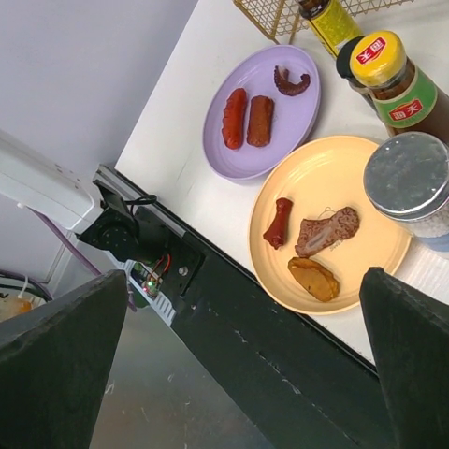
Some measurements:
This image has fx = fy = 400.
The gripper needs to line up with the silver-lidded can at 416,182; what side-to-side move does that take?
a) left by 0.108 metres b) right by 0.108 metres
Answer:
b) right by 0.108 metres
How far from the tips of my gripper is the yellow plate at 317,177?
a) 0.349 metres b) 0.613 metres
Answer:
a) 0.349 metres
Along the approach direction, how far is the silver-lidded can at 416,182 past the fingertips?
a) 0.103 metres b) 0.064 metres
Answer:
a) 0.103 metres
